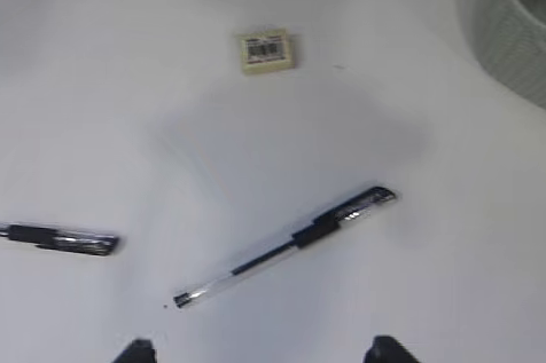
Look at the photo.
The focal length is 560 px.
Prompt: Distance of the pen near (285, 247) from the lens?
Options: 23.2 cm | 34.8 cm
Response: 34.8 cm

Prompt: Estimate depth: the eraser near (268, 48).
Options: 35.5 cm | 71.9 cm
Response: 35.5 cm

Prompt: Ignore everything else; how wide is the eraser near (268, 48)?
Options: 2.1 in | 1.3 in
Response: 1.3 in

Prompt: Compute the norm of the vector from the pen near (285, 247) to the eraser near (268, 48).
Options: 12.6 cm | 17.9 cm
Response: 12.6 cm

